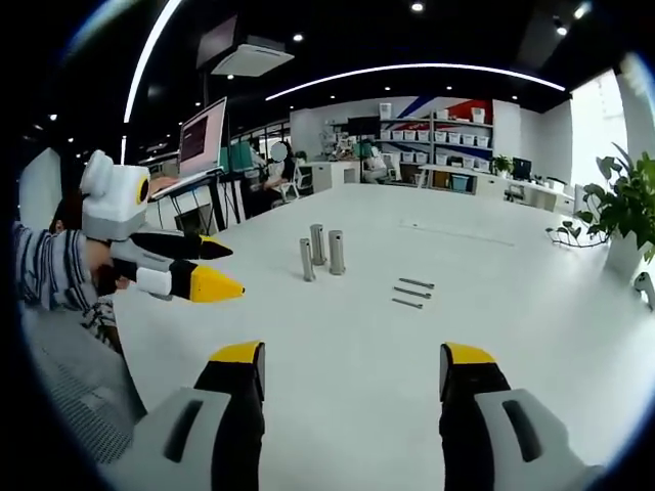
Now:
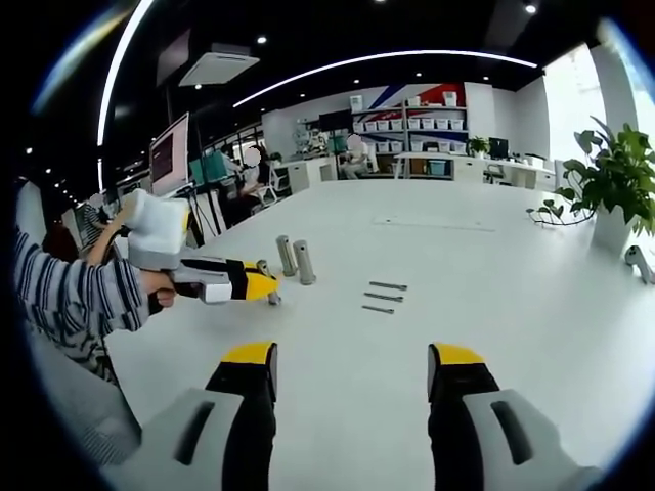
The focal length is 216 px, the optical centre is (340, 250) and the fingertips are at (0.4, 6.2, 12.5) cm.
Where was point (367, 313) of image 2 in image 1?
[396, 306]
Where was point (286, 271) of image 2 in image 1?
[315, 260]
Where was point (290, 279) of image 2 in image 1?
[319, 268]
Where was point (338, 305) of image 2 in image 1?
[367, 296]
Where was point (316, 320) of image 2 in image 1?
[346, 309]
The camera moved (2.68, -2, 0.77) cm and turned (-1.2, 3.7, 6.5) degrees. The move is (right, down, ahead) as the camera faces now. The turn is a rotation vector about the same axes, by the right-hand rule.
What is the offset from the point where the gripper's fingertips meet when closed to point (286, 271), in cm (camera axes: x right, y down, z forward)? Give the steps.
Match in image 1: (315, 260)
Lens distortion: too large to triangulate
Depth: about 34.7 cm
Right of the camera: about -8.9 cm
Down from the camera: about 3.5 cm
Offset = (right, down, depth) - fingertips = (-8.9, 3.5, 34.7) - (0.4, 6.2, 12.5) = (-9.3, -2.7, 22.2) cm
Is that point where the fingertips would close? no
